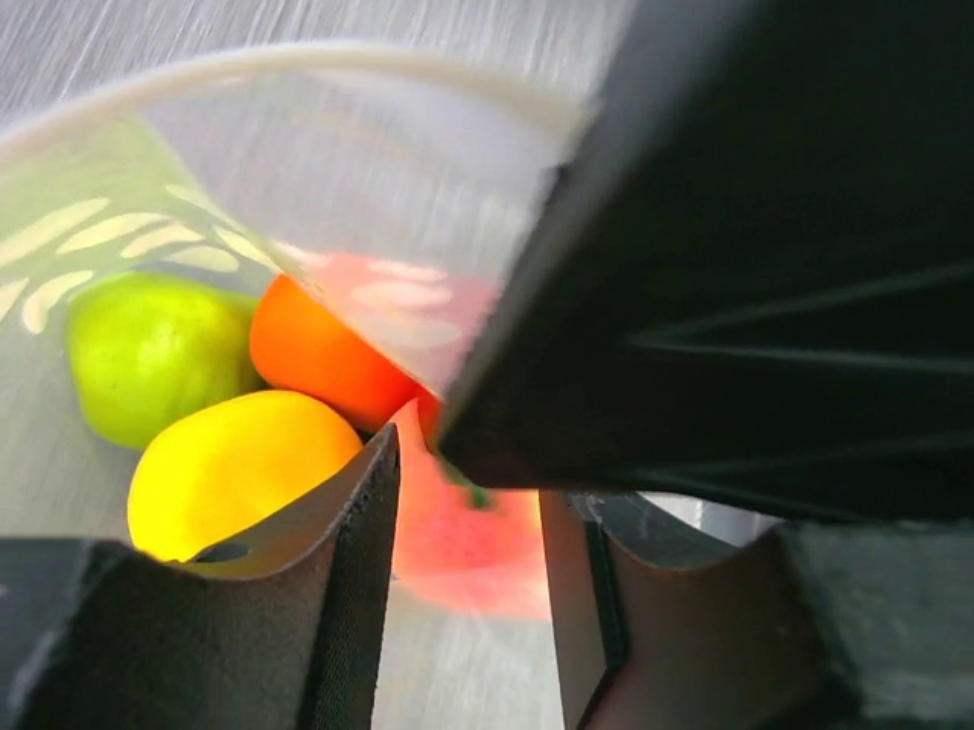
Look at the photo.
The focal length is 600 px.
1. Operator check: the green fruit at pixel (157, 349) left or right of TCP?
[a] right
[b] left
b
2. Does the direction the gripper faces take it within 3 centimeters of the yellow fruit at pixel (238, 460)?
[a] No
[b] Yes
a
